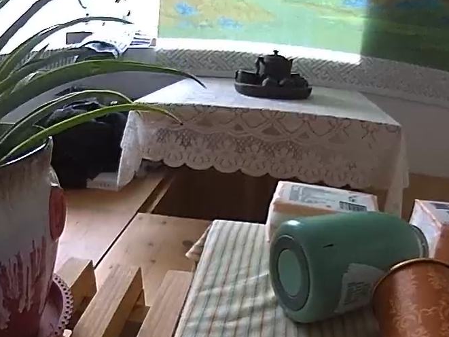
Would pulling the cup toward the green bottle at pixel <329, 262> mean dragging it to the left in the image?
A) yes B) no
-> A) yes
To blur out the cup for privacy, which half of the image should I blur, left or right?
A) right B) left
-> A) right
